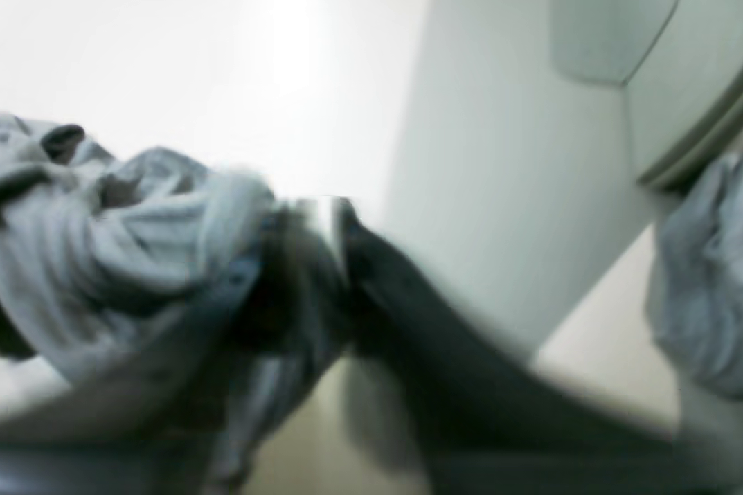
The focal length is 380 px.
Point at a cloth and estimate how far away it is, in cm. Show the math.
Pixel: (707, 331)
Opposite edges: (707, 167), (707, 386)
Size in the image = 386 - 167 = 219 px
Physical size ≈ 13.6 cm
Distance = focal length · physical size / size in the image = 380 · 13.6 / 219 = 23.6 cm
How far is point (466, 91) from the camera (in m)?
0.33
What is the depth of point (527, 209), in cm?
27.9
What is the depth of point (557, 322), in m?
0.24
